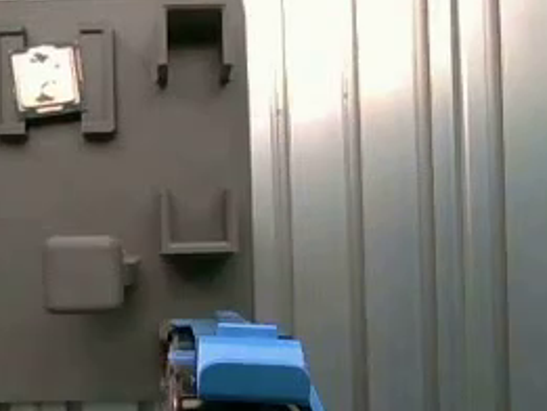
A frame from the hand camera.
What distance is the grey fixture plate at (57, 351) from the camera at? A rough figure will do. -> I'd estimate 0.44 m.
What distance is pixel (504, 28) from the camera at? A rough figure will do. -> I'd estimate 0.48 m.
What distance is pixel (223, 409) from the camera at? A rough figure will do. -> I'd estimate 0.12 m.
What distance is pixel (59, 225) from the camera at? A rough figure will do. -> I'd estimate 0.44 m.
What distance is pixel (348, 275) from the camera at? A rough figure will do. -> I'd estimate 0.47 m.
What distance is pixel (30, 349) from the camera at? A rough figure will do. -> I'd estimate 0.44 m.
